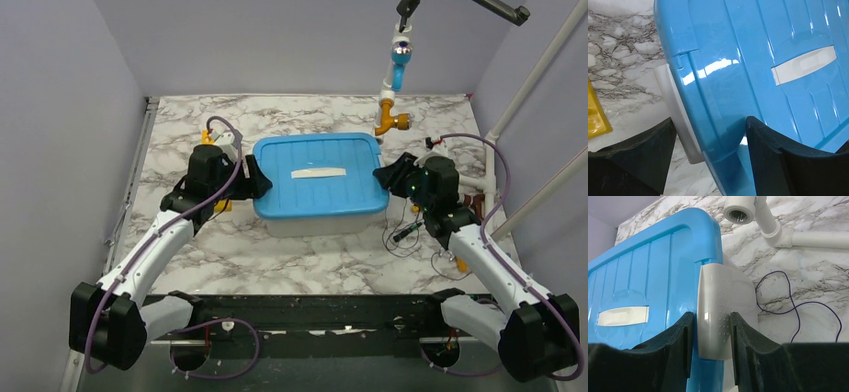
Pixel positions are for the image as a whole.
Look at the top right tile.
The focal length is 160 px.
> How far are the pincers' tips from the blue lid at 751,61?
About 0.068 metres from the blue lid at 751,61.
